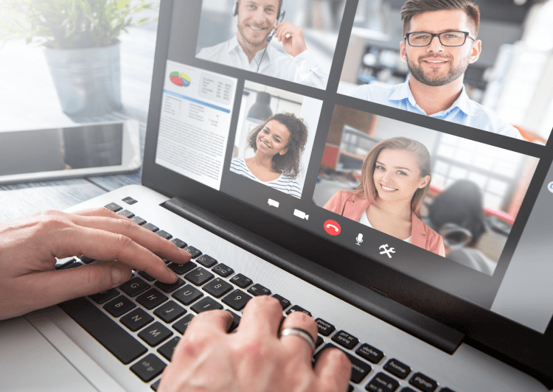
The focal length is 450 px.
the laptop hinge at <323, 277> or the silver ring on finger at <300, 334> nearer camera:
silver ring on finger
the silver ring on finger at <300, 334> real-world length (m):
0.020
